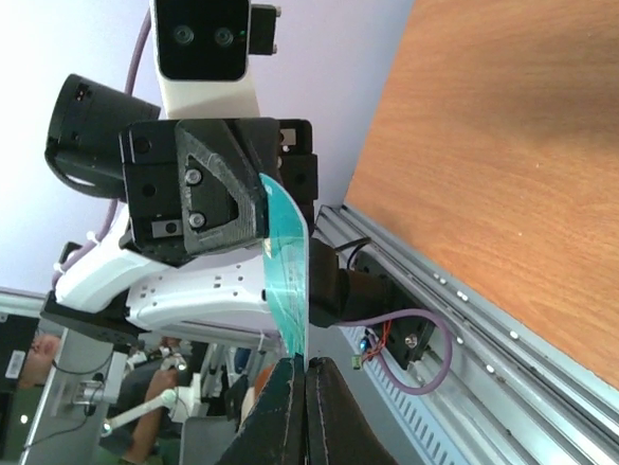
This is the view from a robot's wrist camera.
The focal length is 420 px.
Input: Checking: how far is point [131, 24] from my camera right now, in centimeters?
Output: 59.0 cm
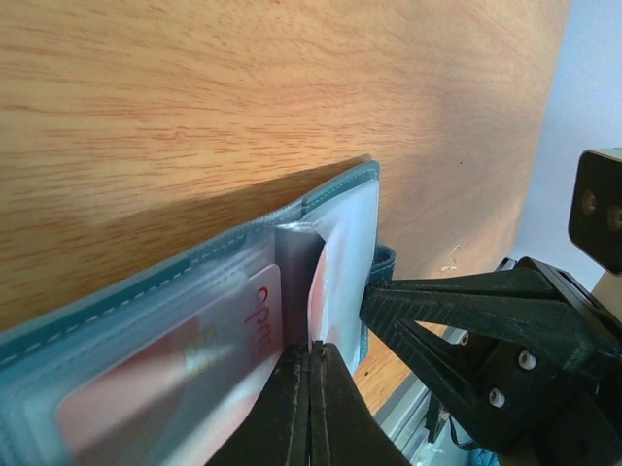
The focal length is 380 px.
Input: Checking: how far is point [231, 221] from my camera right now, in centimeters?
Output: 10.5 cm
